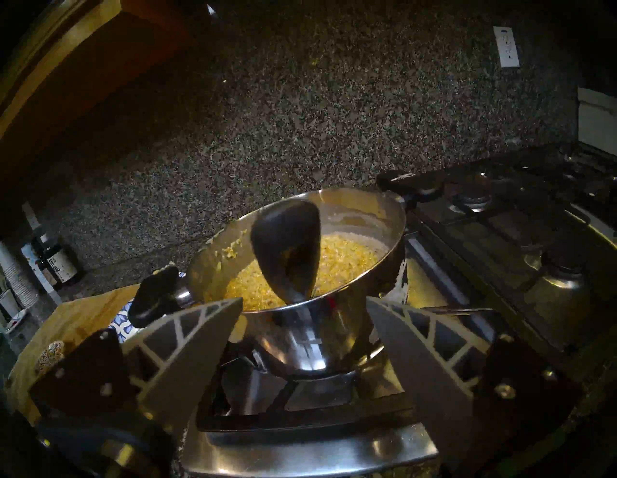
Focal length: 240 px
**Am I right that the spot at x=513, y=109 is closer to the camera than the oatmeal at x=347, y=260, or not?**
No.

**Estimate the camera's range to the pot at x=299, y=350.**
152 mm.

**dist the spot at x=173, y=218 to the spot at x=274, y=449?**
646 mm.

